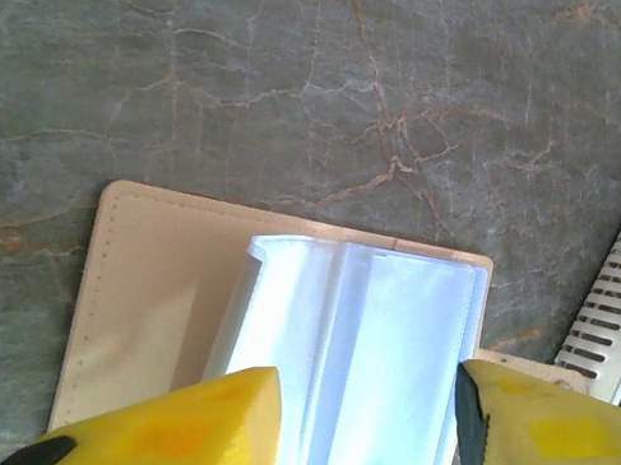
How far is the beige card holder at (166, 259) in front of your fingers, counting only the gripper's forward direction? In centimeters, please. Reply in plain English. -> I'd say 4.6cm.
Lateral shift needed to align the end effector with the beige card holder at (166, 259)? In centimeters, please. Reply in plain English. -> It's 5.5cm left.
